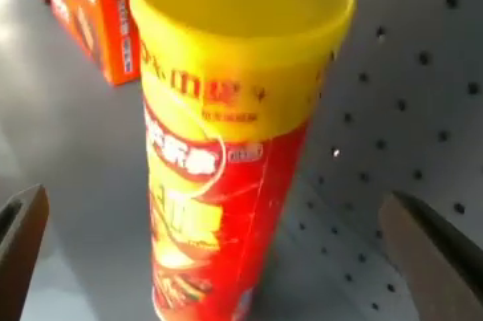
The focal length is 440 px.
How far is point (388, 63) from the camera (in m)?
0.203
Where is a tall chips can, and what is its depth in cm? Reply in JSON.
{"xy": [243, 33], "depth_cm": 11.8}
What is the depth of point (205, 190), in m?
0.167
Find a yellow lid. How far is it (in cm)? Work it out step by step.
Position in the image: (270, 20)
Edge pixels: (137, 20), (349, 20)
Apparent size = 349 - 137 = 212 px
Actual size ≈ 6.1 cm
Distance from the camera = focal length · actual size / apparent size = 440 · 6.1 / 212 = 12.7 cm
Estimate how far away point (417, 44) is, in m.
0.187
